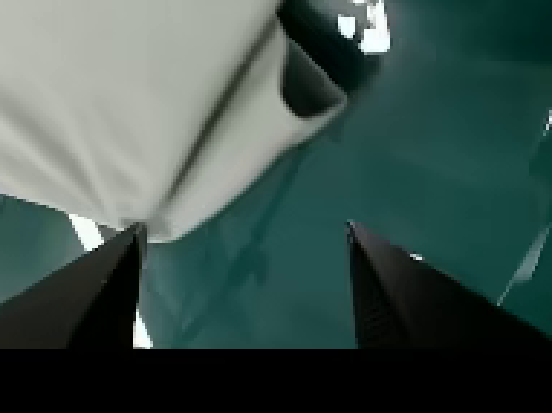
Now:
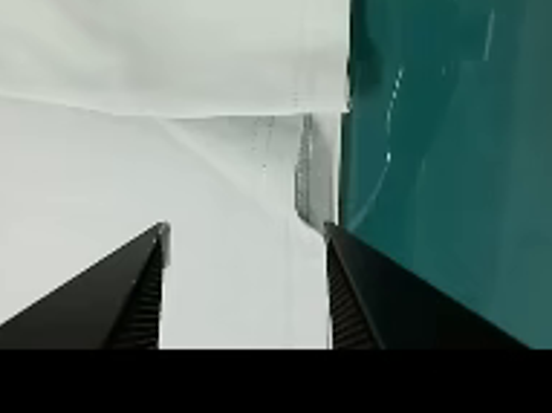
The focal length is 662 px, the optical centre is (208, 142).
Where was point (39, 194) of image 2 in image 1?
[40, 9]
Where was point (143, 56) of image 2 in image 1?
out of view
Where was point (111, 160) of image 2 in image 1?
out of view
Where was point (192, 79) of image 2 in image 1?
out of view
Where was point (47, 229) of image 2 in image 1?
[64, 59]
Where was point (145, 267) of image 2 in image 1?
on the gripper
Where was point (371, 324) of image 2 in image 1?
on the gripper
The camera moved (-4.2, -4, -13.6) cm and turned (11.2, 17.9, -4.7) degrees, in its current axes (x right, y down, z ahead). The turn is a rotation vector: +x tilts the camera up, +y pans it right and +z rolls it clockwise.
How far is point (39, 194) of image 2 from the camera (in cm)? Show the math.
Match in image 1: (40, 9)
Lens distortion: small
With the camera's turn undone = (40, 9) rotated by (-11.2, -17.9, 4.7) degrees = (-193, 108)
Parallax in x = -193 - 39 = -232 px
Pixels from centre = -193 - 208 = -401 px
Depth = (focal length · move right - pixels from centre · move ahead) / parallax = (662 · (-4.2) - (-401) · (-13.6)) / (-232) = (-2780.4 - 5453.6) / (-232) = -8234 / (-232) = 35.5 cm
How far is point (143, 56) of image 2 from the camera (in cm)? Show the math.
Match in image 1: out of view, so can't triangulate
Depth by eye ≈ 31.3 cm
